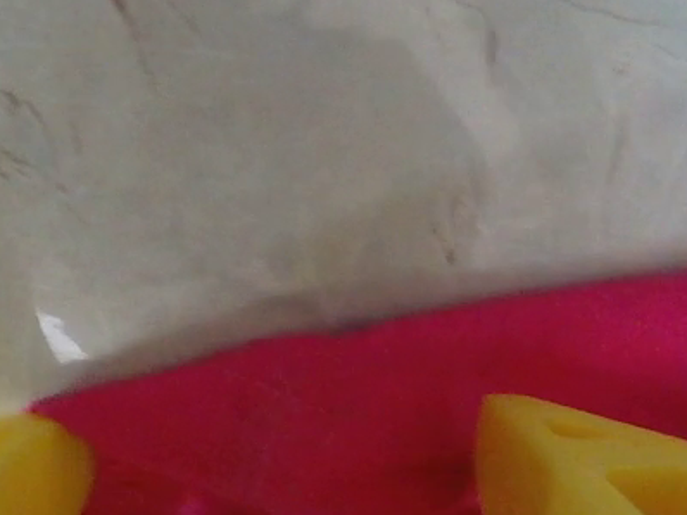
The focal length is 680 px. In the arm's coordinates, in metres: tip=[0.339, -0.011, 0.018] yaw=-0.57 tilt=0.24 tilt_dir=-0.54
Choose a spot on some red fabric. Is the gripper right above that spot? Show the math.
Red fabric: pixel (292, 458)
Going straight down, the gripper lands at: (270, 432)
Error right in the picture ≈ 0.001 m
Error up in the picture ≈ 0.002 m
Picture right, in the arm's axes = (cos(yaw), sin(yaw)) = (cos(-0.57), sin(-0.57)) = (0.842, -0.540)
Picture up, in the arm's axes = (-sin(yaw), cos(yaw)) = (0.540, 0.842)
Move = error right · picture right + error up · picture up = 0.001 · (0.842, -0.540) + 0.002 · (0.540, 0.842) = (0.002, 0.001) m
Goal = tip + move = (0.339, -0.011) + (0.002, 0.001) = (0.341, -0.010) m
Length of the move = √(0.002² + 0.001²) = 0.002 m
Lined up (within 0.02 m)? 0.002 < 0.02, so yes
